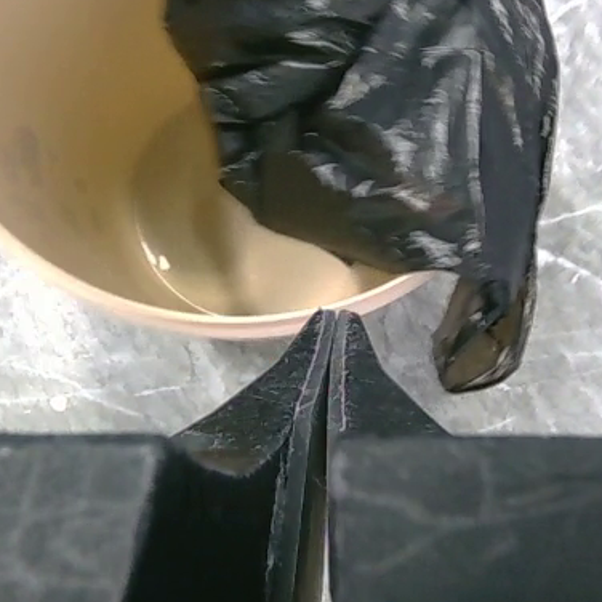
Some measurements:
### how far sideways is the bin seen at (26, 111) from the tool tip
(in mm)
For the bin seen at (26, 111): 154 mm to the left.

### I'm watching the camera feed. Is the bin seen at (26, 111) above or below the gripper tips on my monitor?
In the picture, the bin seen at (26, 111) is above the gripper tips.

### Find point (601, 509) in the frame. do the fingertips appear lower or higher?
The fingertips are higher in the frame.

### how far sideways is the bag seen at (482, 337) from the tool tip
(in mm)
For the bag seen at (482, 337): 51 mm to the right.

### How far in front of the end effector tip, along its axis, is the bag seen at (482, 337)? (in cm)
Approximately 4.3 cm.

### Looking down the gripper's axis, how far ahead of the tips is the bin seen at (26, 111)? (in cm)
About 16.0 cm.

